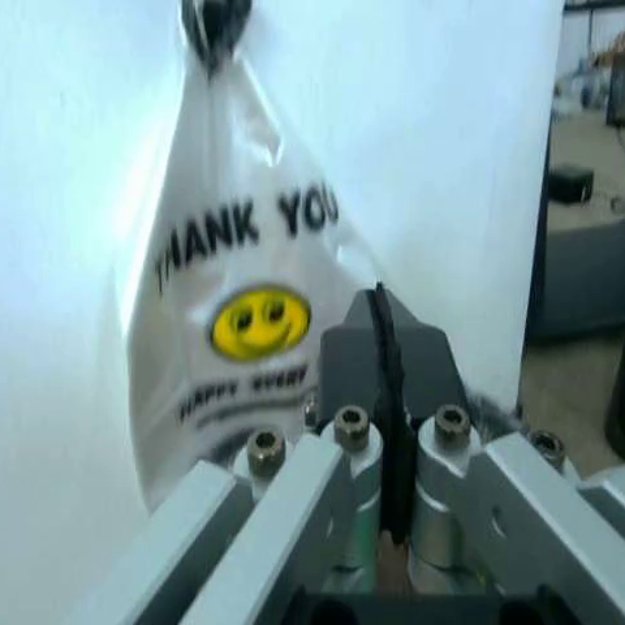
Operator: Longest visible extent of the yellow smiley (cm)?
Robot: 10.3
